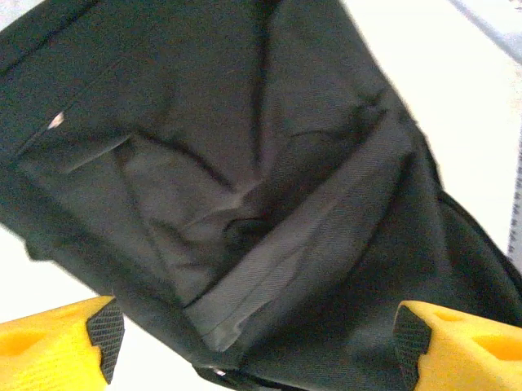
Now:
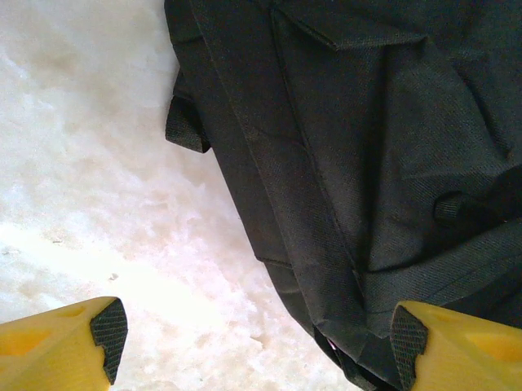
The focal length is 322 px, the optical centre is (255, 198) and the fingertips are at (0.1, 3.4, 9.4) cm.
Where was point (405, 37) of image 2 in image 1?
[115, 143]
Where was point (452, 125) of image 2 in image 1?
[183, 184]
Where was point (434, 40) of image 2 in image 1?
[143, 133]
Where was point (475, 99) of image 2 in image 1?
[195, 159]
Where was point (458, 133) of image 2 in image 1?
[191, 187]
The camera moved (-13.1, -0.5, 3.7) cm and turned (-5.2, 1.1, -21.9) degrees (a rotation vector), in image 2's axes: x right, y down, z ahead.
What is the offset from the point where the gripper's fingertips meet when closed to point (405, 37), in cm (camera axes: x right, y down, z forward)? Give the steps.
In image 1: (115, 143)
Lens distortion: small
Without the rotation = (115, 143) rotated by (5.2, -1.1, 21.9) degrees = (141, 61)
Parallax in x = 141 - 405 = -264 px
Pixels from centre = 141 - 255 = -114 px
Depth = (focal length × move right - pixels from centre × move ahead) / parallax = (322 × (-13.1) - (-114) × 3.7) / (-264) = (-4218.2 - (-421.8)) / (-264) = -3796.4 / (-264) = 14.4 cm
Right of the camera = (x - centre x) × depth / focal length = (405 - 255) × 14.4 / 322 = 6.7 cm
Down from the camera = (y - centre y) × depth / focal length = (37 - 198) × 14.4 / 322 = -7.2 cm
Offset = (right, down, depth) - fingertips = (6.7, -7.2, 14.4) - (0.1, 3.4, 9.4) = (6.6, -10.6, 5.0) cm
Between the fingers? no
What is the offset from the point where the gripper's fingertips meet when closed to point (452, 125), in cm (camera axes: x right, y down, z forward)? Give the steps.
In image 1: (183, 184)
Lens distortion: small
Without the rotation = (183, 184) rotated by (5.2, -1.1, 21.9) degrees = (192, 128)
Parallax in x = 192 - 452 = -260 px
Pixels from centre = 192 - 255 = -63 px
Depth = (focal length × move right - pixels from centre × move ahead) / parallax = (322 × (-13.1) - (-63) × 3.7) / (-260) = (-4218.2 - (-233.1)) / (-260) = -3985.1 / (-260) = 15.3 cm
Right of the camera = (x - centre x) × depth / focal length = (452 - 255) × 15.3 / 322 = 9.4 cm
Down from the camera = (y - centre y) × depth / focal length = (125 - 198) × 15.3 / 322 = -3.5 cm
Offset = (right, down, depth) - fingertips = (9.4, -3.5, 15.3) - (0.1, 3.4, 9.4) = (9.3, -6.9, 5.9) cm
Between the fingers? no
